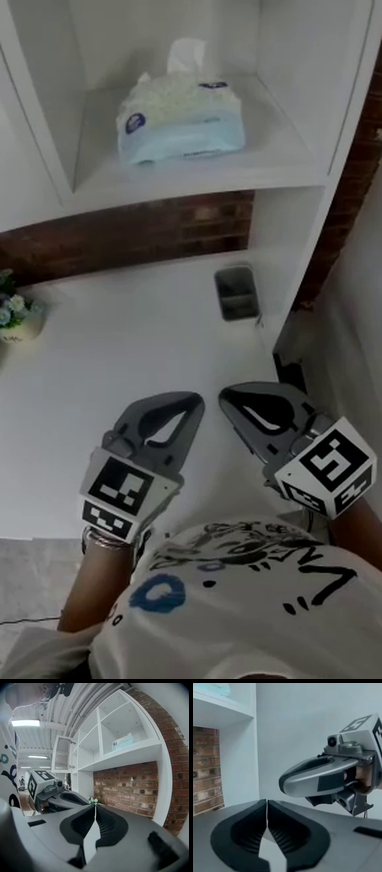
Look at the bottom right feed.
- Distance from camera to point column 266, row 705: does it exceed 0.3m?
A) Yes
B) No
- A
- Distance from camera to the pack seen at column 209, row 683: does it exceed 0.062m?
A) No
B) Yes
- B
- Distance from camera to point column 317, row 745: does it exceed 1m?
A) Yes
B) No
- B
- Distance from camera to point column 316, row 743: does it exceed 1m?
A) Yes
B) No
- B
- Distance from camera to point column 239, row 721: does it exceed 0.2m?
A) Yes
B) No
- A
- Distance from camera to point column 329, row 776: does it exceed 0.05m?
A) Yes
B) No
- A
